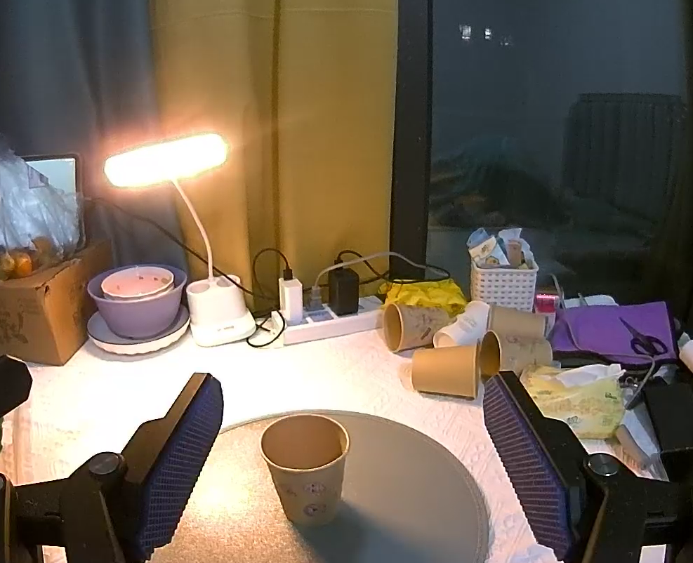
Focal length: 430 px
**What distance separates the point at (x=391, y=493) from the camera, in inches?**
About 14.8 inches.

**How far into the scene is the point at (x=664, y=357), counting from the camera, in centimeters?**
47.4 centimeters or so.

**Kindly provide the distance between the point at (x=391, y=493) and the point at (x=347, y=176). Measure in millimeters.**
I'd say 453 millimeters.

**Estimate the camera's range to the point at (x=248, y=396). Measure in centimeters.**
53.0 centimeters.

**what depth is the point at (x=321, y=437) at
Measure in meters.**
Roughly 0.362 meters.

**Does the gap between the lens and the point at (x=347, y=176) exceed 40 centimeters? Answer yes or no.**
yes

